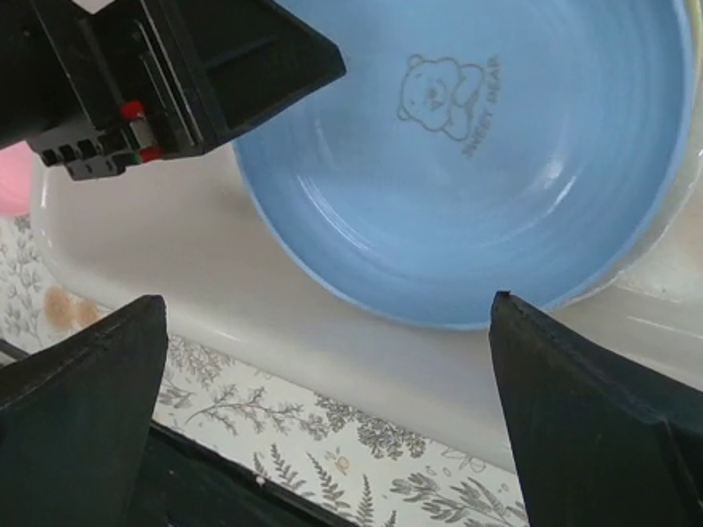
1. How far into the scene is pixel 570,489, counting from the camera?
The depth is 102mm.
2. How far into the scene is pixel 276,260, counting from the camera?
The depth is 364mm.
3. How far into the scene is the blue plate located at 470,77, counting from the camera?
The depth is 268mm.
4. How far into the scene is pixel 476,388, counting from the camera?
The depth is 245mm.
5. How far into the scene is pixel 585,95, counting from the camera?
The depth is 248mm.
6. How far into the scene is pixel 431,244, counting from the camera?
The depth is 289mm.
